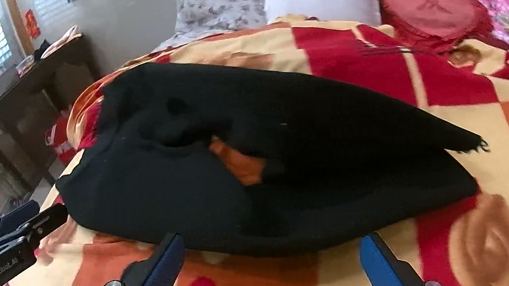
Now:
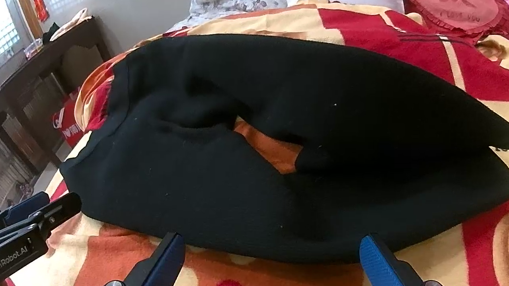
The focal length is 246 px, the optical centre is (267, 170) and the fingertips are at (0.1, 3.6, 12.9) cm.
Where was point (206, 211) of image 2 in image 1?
[181, 218]
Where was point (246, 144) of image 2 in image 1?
[216, 159]
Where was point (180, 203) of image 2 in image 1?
[160, 212]
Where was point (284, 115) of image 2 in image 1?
[249, 133]
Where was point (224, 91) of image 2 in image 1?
[198, 112]
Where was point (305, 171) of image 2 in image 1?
[271, 181]
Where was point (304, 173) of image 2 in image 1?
[269, 183]
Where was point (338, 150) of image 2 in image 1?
[297, 162]
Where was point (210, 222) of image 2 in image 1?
[184, 227]
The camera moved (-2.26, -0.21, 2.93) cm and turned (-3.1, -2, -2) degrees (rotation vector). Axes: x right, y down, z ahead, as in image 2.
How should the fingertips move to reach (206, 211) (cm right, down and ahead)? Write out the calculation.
Match in image 1: (181, 218)
Lens distortion: too large to triangulate
Depth by eye: about 17.2 cm
Right of the camera: about -4.4 cm
Down from the camera: about 3.0 cm
Offset = (right, down, depth) - fingertips = (-4.4, 3.0, 17.2) - (0.1, 3.6, 12.9) = (-4.5, -0.6, 4.3) cm
Is that point where the fingertips would close? no
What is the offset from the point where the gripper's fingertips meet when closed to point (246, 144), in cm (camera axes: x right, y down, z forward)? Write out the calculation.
Match in image 1: (216, 159)
Lens distortion: small
Corrected for the turn = (216, 159) rotated by (3.1, 2, 2) degrees = (225, 144)
Shift in x = 225 - 246 = -21 px
Pixels from centre = 225 - 267 = -42 px
Depth = (focal length * move right - pixels from centre * move ahead) / shift = (246 * (-2.26) - (-42) * 2.93) / (-21) = (-555.96 - (-123.06)) / (-21) = -432.9 / (-21) = 20.6 cm
Right of the camera = (x - centre x) * depth / focal length = (246 - 267) * 20.6 / 246 = -1.8 cm
Down from the camera = (y - centre y) * depth / focal length = (144 - 170) * 20.6 / 246 = -2.2 cm
Offset = (right, down, depth) - fingertips = (-1.8, -2.2, 20.6) - (0.1, 3.6, 12.9) = (-1.9, -5.8, 7.7) cm
Is that point where the fingertips would close? no
